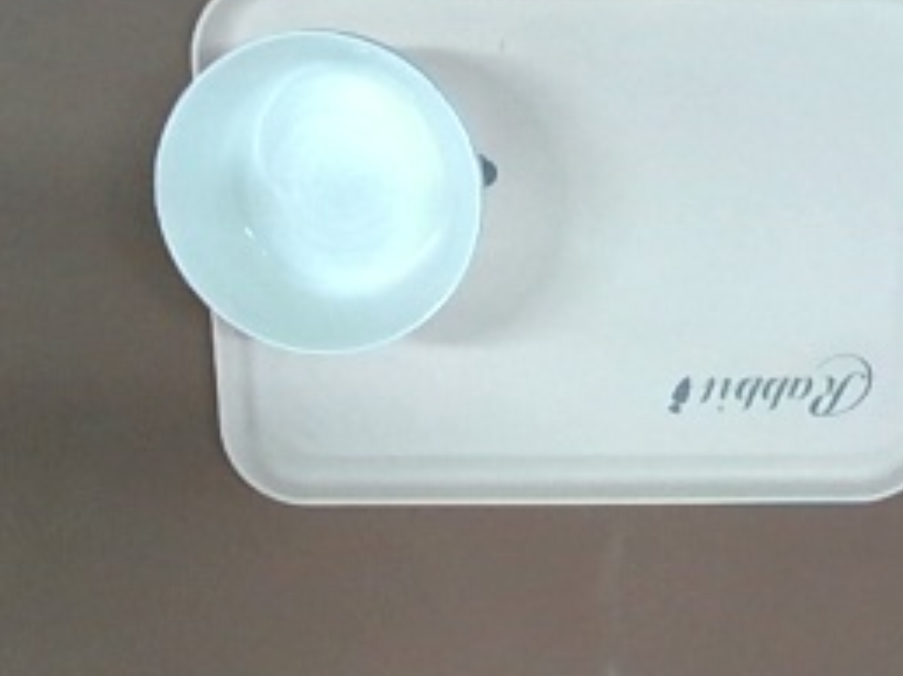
Depth reading at the cream tray? Give it in millimetres. Leave out the unit.
560

Looking at the white bowl, how wide is it? Give it in millimetres. Leave out the unit.
120

